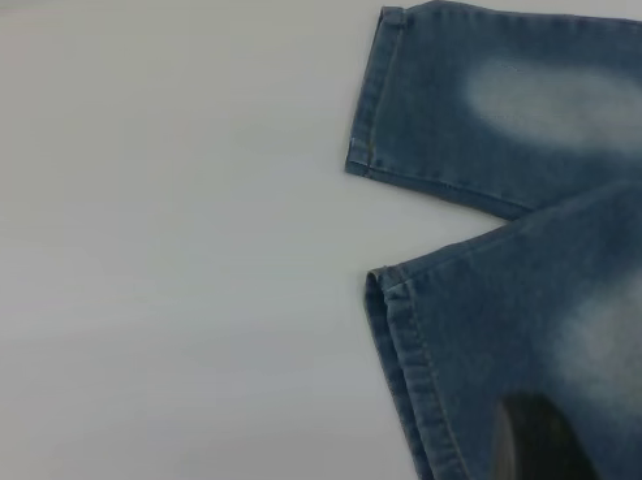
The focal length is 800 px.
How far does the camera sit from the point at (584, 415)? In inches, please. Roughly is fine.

18 in from the camera.

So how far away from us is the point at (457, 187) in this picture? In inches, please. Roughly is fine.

I'd estimate 22 in.

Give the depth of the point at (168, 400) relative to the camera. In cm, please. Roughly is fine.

Close to 47 cm.

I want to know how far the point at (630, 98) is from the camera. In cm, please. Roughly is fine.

63 cm or so.

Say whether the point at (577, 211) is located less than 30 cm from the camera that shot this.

No.

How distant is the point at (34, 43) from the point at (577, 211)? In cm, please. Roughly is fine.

My estimate is 44 cm.

